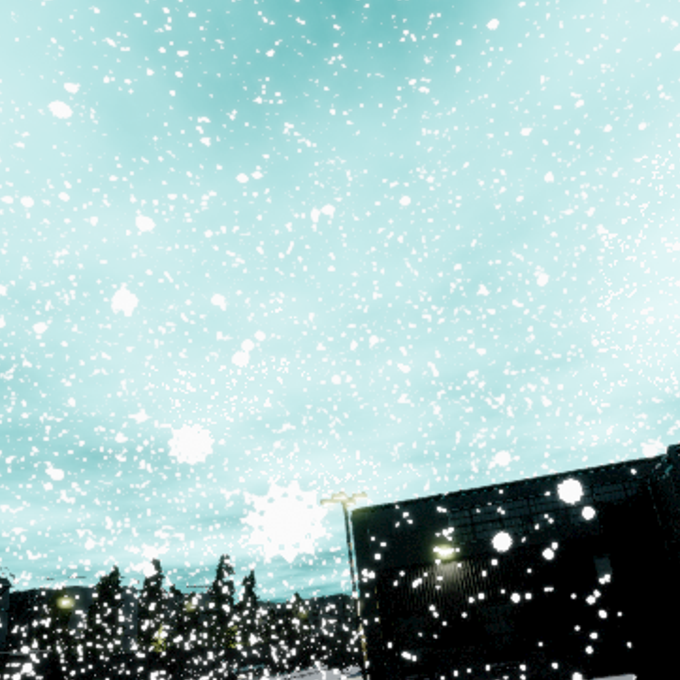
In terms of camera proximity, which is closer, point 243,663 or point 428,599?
point 428,599

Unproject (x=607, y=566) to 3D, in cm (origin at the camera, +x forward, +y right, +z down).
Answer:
(2191, 1060, 910)

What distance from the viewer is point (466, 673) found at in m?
21.6

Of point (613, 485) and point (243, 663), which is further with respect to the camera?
point (243, 663)

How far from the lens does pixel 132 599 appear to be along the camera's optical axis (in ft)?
255

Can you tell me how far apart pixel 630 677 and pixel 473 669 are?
5707mm

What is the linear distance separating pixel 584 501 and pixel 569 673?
6.68 m

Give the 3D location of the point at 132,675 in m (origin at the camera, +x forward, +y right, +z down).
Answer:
(49.26, -17.63, 29.30)

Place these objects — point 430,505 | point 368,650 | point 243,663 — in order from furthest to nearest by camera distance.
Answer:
1. point 243,663
2. point 430,505
3. point 368,650

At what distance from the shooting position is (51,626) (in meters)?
60.8

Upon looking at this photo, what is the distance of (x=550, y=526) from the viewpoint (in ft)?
76.5

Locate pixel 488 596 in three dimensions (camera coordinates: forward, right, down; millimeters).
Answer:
(22624, 6073, 10558)

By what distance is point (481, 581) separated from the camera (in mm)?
22960

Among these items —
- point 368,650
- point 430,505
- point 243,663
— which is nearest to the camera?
point 368,650

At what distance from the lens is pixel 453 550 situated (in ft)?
71.8

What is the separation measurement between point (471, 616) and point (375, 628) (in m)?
3.95

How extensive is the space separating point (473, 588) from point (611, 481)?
7162 millimetres

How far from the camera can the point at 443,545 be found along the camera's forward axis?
24011mm

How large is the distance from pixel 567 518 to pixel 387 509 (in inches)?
299

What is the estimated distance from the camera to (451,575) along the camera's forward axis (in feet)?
76.7

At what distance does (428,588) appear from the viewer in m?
23.4

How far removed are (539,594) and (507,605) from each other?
1356mm

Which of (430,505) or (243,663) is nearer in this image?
(430,505)
